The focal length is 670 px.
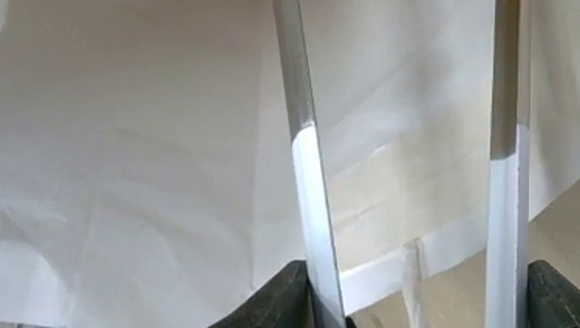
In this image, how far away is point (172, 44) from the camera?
281 millimetres

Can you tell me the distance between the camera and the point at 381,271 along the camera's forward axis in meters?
0.212

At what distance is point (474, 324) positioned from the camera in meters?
0.285

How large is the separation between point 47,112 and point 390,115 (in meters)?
0.117

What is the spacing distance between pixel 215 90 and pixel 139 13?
0.043 meters

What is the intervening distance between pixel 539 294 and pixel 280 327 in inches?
1.84

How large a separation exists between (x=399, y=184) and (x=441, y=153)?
0.059ft

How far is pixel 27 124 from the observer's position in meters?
0.243

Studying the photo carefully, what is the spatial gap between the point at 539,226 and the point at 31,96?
0.187 metres

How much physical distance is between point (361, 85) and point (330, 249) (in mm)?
133

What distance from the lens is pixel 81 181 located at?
238 mm

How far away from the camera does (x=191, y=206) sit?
24.0 cm

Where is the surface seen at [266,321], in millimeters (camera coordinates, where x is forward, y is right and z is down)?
(106, -3, 24)

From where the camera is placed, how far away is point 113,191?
0.239m

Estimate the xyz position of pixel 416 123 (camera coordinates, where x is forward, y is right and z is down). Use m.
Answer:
(0.233, 0.045, -0.014)

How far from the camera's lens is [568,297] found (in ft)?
0.356

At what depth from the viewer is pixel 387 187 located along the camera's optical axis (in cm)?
22.8

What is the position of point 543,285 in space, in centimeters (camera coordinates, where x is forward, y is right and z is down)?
(11.7, 4.7, 2.2)
